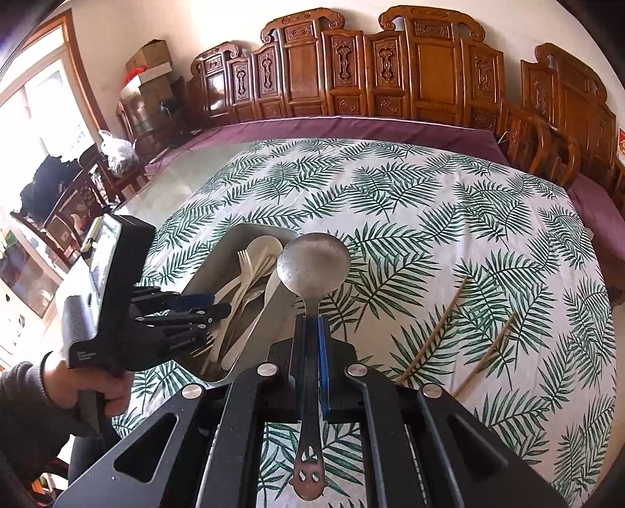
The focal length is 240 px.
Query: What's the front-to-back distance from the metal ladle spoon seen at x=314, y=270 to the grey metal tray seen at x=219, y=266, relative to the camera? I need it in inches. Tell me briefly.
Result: Roughly 7.1 inches farther from the camera.
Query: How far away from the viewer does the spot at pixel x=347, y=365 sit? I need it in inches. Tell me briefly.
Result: Somewhere near 3.4 inches.
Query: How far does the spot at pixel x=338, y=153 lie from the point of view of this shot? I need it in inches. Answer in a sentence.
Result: The depth is 21.3 inches.
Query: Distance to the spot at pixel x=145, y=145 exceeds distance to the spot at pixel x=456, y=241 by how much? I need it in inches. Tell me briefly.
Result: Around 38.3 inches, I think.
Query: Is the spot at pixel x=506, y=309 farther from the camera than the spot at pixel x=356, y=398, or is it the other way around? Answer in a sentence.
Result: I think the spot at pixel x=506, y=309.
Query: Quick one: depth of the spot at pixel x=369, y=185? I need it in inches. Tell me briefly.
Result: Somewhere near 17.0 inches.
